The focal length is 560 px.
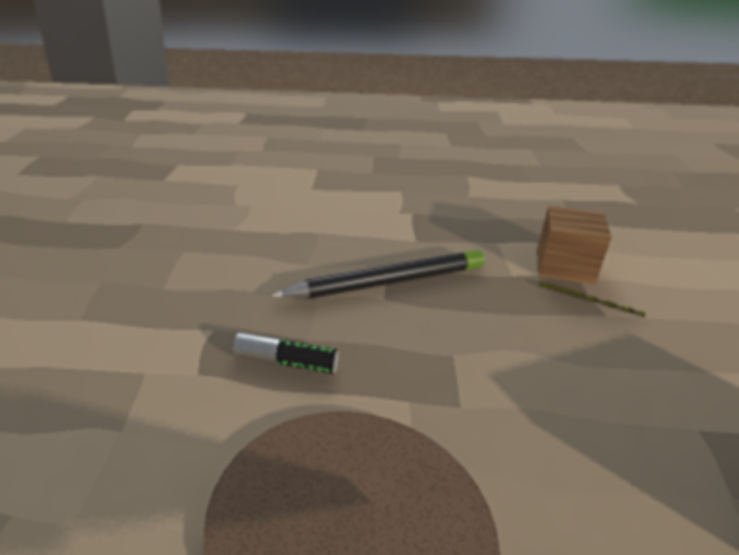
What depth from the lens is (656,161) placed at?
0.467 meters

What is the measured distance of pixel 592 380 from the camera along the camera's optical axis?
247mm

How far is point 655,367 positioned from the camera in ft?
0.846

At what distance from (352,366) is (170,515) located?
0.095 meters

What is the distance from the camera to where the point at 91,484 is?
18.2cm

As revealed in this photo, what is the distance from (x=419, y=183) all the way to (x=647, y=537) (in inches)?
10.60

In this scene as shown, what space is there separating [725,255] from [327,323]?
0.775 feet

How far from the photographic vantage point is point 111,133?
462 mm

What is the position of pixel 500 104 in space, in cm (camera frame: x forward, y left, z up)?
(58.2, -12.8, 17.4)

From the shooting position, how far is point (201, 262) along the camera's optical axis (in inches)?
11.86

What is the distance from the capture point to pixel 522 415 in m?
0.227

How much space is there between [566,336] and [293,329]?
0.410ft

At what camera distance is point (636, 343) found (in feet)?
0.889

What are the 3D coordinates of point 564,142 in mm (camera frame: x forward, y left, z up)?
(494, -160, 113)

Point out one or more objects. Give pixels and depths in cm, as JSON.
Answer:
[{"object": "battery", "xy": [286, 353], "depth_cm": 23.2}, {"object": "coaster", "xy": [349, 519], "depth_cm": 17.7}, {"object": "block", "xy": [572, 244], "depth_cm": 30.1}, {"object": "pen", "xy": [384, 275], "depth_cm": 28.9}]
